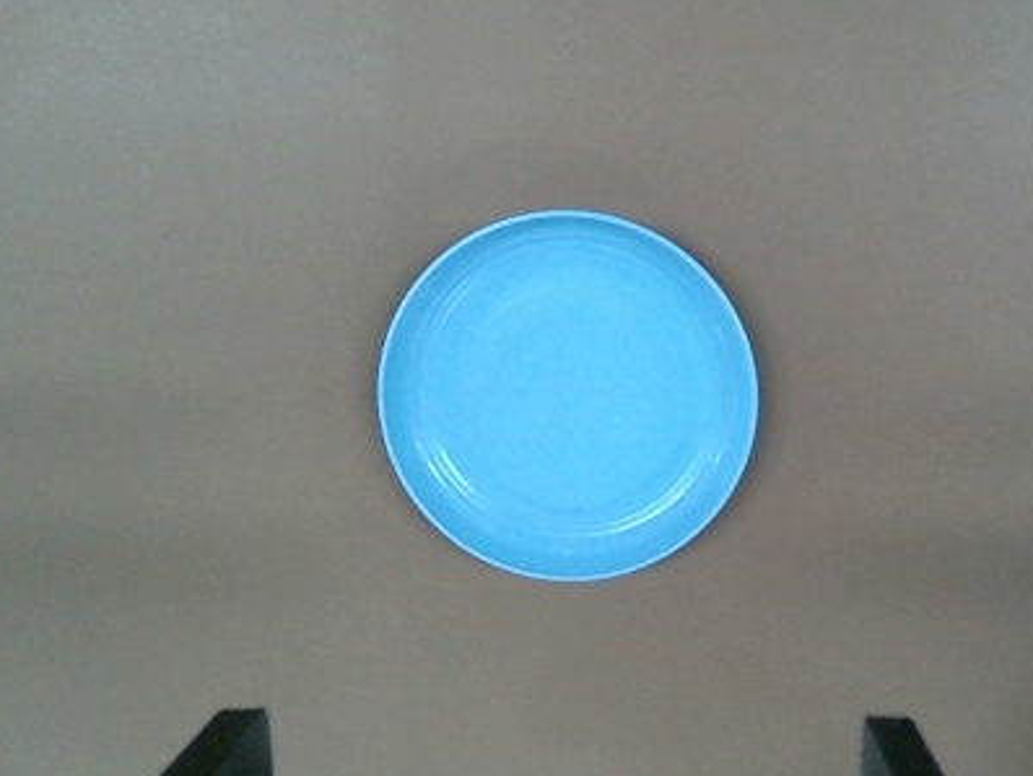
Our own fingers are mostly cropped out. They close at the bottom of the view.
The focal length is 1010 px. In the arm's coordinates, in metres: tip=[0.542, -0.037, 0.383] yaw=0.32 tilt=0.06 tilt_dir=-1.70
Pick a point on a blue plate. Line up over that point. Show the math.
Blue plate: at (569, 372)
Going straight down, the gripper lands at: (632, 369)
Gap right in the image ≈ -0.034 m
Gap up in the image ≈ -0.003 m
Image right, in the arm's axes = (cos(yaw), sin(yaw)) = (cos(0.32), sin(0.32)) = (0.949, 0.315)
Image up, in the arm's axes = (-sin(yaw), cos(yaw)) = (-0.315, 0.949)
Move = gap right × image right + gap up × image up = -0.034 × (0.949, 0.315) + (-0.003) × (-0.315, 0.949) = (-0.031, -0.014) m
New position = tip + move = (0.542, -0.037) + (-0.031, -0.014) = (0.511, -0.051) m
Distance to move = √((-0.031)² + (-0.014)²) = 0.034 m
Already lined up (within 0.02 m)? 0.034 ≥ 0.02, so no
